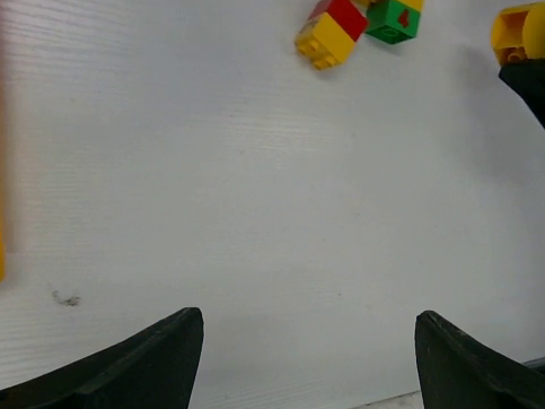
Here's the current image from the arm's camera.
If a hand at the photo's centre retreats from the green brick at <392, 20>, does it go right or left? left
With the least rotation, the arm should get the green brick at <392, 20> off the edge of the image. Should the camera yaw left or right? left
